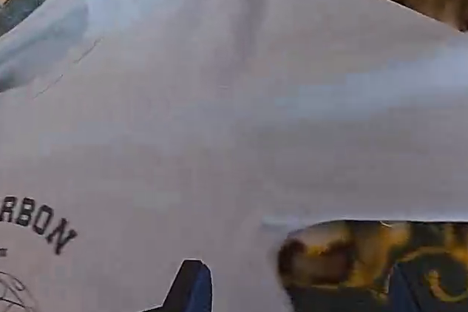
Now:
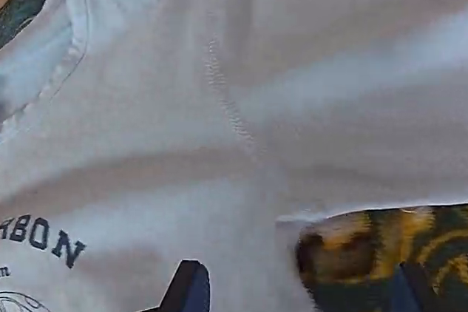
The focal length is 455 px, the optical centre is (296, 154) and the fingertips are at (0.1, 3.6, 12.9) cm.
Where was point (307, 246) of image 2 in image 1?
[289, 250]
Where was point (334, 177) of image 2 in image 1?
[322, 186]
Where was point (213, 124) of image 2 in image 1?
[215, 124]
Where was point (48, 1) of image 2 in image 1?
out of view
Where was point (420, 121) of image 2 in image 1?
[406, 142]
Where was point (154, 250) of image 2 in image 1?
[142, 242]
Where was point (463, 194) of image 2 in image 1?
[441, 212]
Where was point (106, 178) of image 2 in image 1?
[103, 166]
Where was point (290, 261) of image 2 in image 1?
[272, 263]
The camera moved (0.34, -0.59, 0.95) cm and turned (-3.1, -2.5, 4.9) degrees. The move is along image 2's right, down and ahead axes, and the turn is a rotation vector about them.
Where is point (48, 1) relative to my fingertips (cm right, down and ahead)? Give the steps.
Match in image 1: out of view, so can't triangulate
Depth by eye ≈ 21.8 cm
Right of the camera ≈ -14.0 cm
Down from the camera ≈ -8.6 cm
Offset = (right, down, depth) − fingertips = (-14.0, -8.6, 21.8) − (0.1, 3.6, 12.9) = (-14.1, -12.2, 8.9) cm
If I closed now, would that point be between the fingertips? no
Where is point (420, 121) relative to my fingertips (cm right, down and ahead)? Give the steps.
Match in image 1: (406, 142)
Lens distortion: small
With the camera's turn undone = (406, 142) rotated by (3.1, 2.5, -4.9) degrees = (425, 107)
Parallax in y = 107 − 121 = -14 px
Pixels from centre = 107 − 154 = -47 px
Depth = (focal length × move down − pixels from centre × move ahead) / parallax = (455 × (-0.59) − (-47) × 0.95) / (-14) = (-268.45 − (-44.65)) / (-14) = -223.8 / (-14) = 16.0 cm
Right of the camera = (x − centre x) × depth / focal length = (420 − 296) × 16.0 / 455 = 4.4 cm
Down from the camera = (y − centre y) × depth / focal length = (121 − 154) × 16.0 / 455 = -1.2 cm
Offset = (right, down, depth) − fingertips = (4.4, -1.2, 16.0) − (0.1, 3.6, 12.9) = (4.3, -4.8, 3.1) cm
If I closed now, would that point be between the fingertips? no
